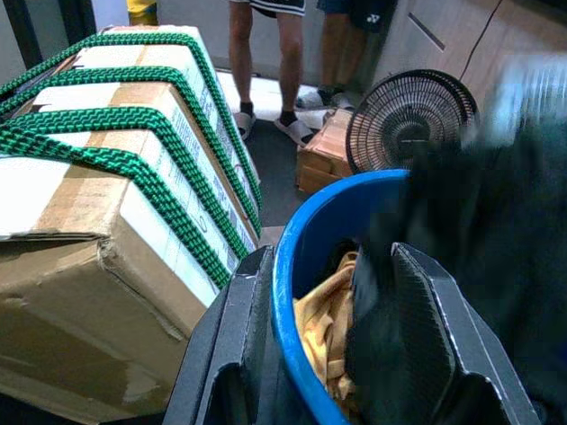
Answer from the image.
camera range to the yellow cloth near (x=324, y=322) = 32.0 centimeters
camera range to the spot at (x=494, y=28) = 90.2 centimeters
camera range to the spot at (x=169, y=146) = 19.4 centimeters
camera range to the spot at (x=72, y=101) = 19.8 centimeters
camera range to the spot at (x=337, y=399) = 29.3 centimeters
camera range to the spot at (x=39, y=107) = 19.4 centimeters
